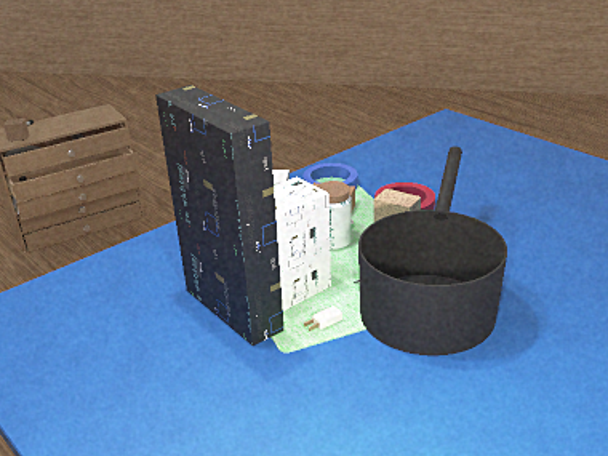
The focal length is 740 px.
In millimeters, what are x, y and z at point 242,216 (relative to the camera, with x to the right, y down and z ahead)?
(-76, -14, 912)

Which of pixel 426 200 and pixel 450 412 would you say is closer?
pixel 450 412

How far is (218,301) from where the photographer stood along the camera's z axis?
105.3 centimetres

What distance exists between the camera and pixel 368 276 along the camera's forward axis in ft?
3.209

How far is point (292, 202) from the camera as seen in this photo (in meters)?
1.032

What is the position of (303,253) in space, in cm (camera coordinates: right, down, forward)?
(-0.1, 3.7, 106.3)

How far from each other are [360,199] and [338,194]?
208 mm

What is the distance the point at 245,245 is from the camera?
0.933 metres

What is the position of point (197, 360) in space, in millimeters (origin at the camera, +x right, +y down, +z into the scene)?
(-146, 181, 994)

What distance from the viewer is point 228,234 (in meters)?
0.952

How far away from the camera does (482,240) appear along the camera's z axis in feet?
3.487

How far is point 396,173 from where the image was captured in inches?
57.81

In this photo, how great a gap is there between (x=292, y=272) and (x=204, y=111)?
0.896 ft

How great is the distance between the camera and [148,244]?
127.2 centimetres

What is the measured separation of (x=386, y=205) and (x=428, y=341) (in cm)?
30.6

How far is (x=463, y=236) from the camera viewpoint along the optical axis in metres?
1.087

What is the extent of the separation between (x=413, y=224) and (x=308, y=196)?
17.1cm

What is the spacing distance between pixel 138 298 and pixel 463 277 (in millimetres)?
499

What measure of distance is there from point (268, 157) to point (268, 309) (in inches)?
8.68
